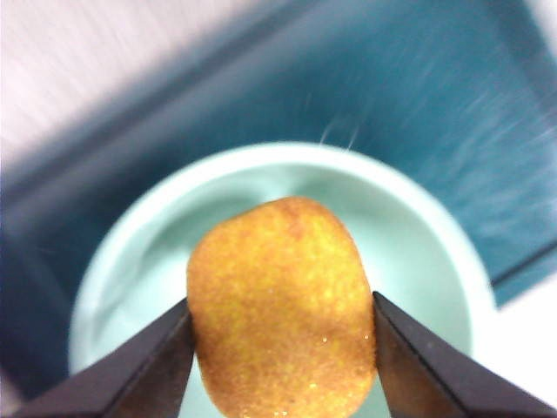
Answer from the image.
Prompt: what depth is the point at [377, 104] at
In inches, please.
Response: ~6.7 inches

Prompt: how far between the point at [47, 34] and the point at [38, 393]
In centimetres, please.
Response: ~15.5 centimetres

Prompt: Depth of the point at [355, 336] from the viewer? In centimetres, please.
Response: ~10.3 centimetres

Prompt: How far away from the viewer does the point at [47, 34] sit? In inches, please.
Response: ~6.6 inches

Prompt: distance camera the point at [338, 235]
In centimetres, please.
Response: ~11.2 centimetres

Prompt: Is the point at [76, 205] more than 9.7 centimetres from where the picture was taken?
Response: yep

